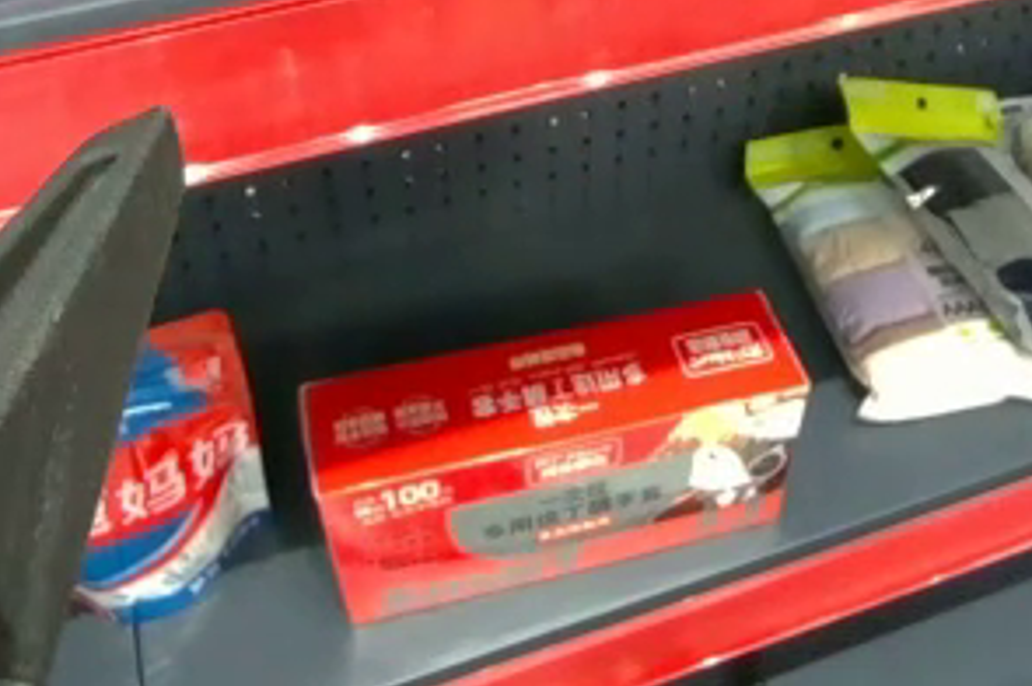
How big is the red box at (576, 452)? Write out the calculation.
True size ≈ 22.9 cm
Endpoints: (320, 506), (803, 405)
Size in pixels = √((803 − 320)² + (506 − 405)²) = 493 px
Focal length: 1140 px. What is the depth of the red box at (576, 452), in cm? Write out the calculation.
Distance = focal length × true size ÷ size in pixels = 1140 × 22.9 ÷ 493 = 53.0 cm
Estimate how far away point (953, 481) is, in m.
0.634
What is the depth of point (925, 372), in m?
0.655
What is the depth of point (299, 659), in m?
0.561
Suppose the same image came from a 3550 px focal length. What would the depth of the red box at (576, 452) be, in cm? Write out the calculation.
Distance = focal length × true size ÷ size in pixels = 3550 × 22.9 ÷ 493 = 164.9 cm
